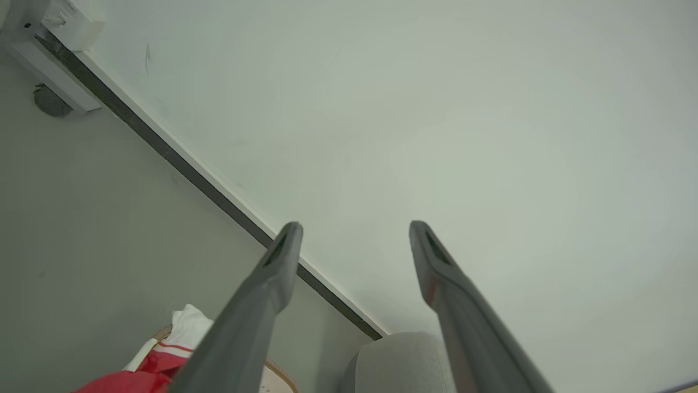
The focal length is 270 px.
Input: What is the true 3D distance from pixel (122, 100) to pixel (402, 125)?
Output: Around 26.1 in.
Input: How far back is pixel (401, 257) relative to pixel (407, 83), as seen by the camera?
Output: Around 9.5 in.
Input: i need the depth for pixel (366, 178)
Output: Around 27.3 in.
Input: Find the real distance, not the image one, between pixel (366, 178) and pixel (401, 257).
Output: Around 11.3 in.
Input: Depth reading at pixel (357, 161)?
Output: Around 26.4 in.
